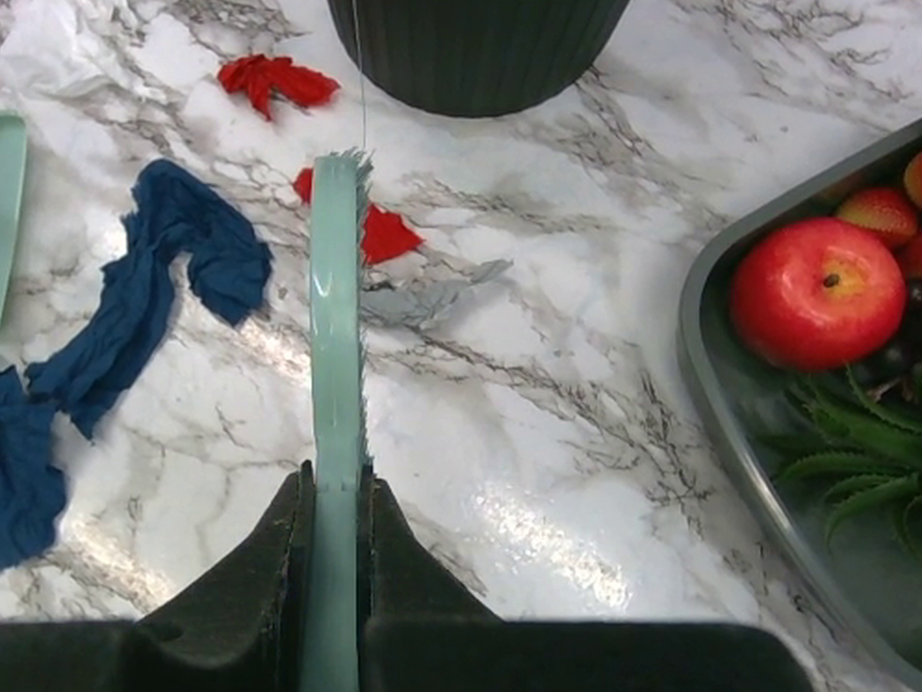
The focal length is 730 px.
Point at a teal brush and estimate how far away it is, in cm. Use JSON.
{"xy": [349, 186], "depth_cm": 15.3}
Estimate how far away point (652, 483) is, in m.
0.404
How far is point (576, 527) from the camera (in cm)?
40.2
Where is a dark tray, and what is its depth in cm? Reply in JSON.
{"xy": [893, 596], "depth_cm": 37.4}
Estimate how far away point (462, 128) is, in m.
0.448
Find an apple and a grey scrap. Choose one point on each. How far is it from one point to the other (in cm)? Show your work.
Apple: at (819, 294), depth ≈ 34.9 cm
Grey scrap: at (390, 307), depth ≈ 41.4 cm
Difference across the image ≈ 20.6 cm
Depth difference = 41.4 − 34.9 = 6.5 cm
Total distance = √(difference across the image² + depth difference²) = √(20.6² + 6.5²) = 21.6 cm
